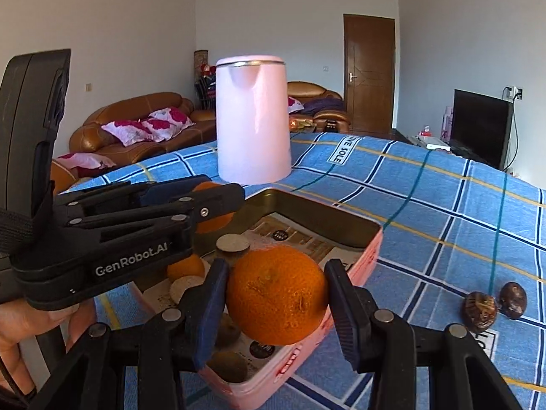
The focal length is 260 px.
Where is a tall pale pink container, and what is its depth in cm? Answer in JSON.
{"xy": [252, 101], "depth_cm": 38.8}
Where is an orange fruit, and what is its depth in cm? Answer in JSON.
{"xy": [277, 289], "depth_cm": 9.7}
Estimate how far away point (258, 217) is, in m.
0.321
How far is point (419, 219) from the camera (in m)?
0.319
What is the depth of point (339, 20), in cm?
344.3
